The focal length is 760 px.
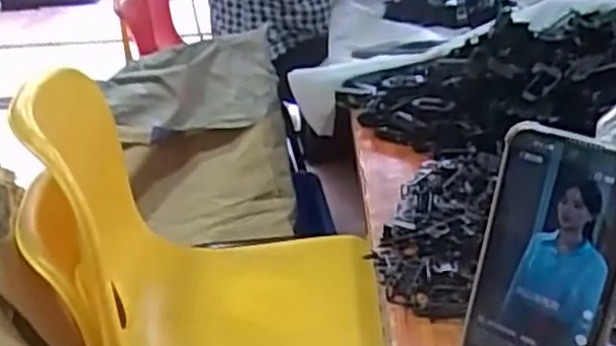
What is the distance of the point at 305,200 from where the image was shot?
4.349 feet

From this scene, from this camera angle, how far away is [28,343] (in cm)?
77.3

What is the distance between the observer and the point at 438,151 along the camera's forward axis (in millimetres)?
764

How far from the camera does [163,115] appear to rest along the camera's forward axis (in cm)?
113.4

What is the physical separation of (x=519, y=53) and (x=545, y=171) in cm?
41.9

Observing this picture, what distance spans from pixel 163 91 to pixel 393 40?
1.136 feet

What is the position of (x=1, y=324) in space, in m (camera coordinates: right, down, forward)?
(-0.312, 0.154, 0.760)

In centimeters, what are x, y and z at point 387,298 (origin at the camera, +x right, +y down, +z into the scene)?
(5.9, 9.4, 56.1)

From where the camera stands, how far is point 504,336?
439 millimetres

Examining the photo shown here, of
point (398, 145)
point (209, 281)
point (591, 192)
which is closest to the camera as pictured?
point (591, 192)

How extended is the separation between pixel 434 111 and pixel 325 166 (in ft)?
3.66

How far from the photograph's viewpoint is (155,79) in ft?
3.71

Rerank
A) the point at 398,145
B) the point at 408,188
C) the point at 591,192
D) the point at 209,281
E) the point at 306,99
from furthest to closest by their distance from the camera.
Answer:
the point at 306,99, the point at 209,281, the point at 398,145, the point at 408,188, the point at 591,192

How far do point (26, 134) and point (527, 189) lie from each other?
0.41 m

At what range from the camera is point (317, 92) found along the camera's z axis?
37.75 inches

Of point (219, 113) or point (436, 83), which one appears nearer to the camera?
point (436, 83)

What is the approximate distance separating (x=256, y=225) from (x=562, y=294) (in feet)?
2.71

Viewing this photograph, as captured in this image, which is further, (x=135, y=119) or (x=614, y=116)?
(x=135, y=119)

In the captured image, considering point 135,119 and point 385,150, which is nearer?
point 385,150

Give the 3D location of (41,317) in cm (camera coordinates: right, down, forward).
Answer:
(-27.2, 14.7, 76.2)

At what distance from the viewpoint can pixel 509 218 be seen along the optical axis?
43.8cm

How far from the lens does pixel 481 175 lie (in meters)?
0.69

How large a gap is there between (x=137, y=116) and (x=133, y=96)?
0.096 ft
